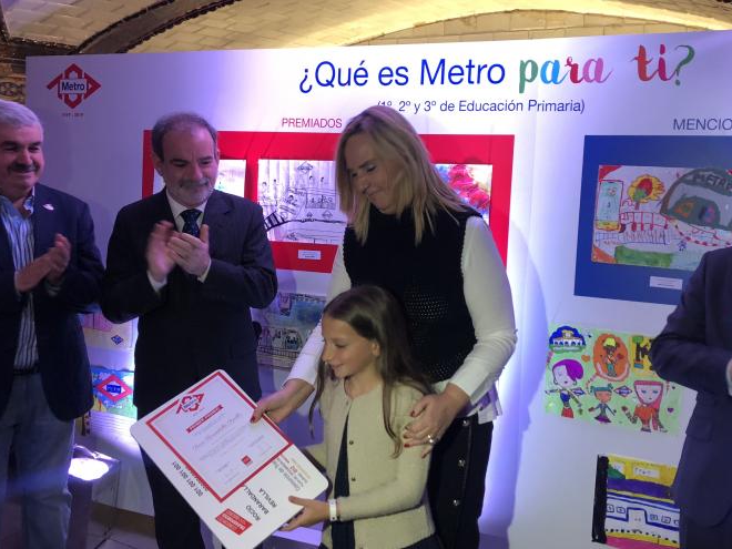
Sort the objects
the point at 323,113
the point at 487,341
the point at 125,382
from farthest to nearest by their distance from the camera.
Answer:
1. the point at 125,382
2. the point at 323,113
3. the point at 487,341

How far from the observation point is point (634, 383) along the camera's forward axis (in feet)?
8.75

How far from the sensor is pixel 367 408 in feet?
6.34

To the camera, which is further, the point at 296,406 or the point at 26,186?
the point at 26,186

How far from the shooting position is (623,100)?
2588 mm

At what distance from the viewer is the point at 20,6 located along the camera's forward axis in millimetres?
4163

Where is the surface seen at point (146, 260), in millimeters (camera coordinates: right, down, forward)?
(-746, -49, 2435)

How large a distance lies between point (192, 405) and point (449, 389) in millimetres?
767

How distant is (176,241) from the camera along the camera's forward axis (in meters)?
2.33

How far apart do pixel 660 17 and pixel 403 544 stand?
4.62 meters

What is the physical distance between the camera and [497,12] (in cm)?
574

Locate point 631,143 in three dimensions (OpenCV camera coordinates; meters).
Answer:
(1.01, -0.50, 2.59)

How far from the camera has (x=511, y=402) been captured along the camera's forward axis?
289cm

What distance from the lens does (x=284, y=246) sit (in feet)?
10.9

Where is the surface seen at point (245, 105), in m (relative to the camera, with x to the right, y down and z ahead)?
(-0.57, -0.80, 3.34)

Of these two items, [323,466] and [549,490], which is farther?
[549,490]

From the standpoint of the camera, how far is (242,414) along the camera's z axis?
2040 millimetres

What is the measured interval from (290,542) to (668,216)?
233 cm

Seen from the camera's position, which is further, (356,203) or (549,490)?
(549,490)

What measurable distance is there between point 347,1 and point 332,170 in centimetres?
239

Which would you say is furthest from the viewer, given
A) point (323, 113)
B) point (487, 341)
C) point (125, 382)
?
point (125, 382)

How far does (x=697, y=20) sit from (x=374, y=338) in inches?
167

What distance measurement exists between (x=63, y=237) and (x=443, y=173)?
148cm
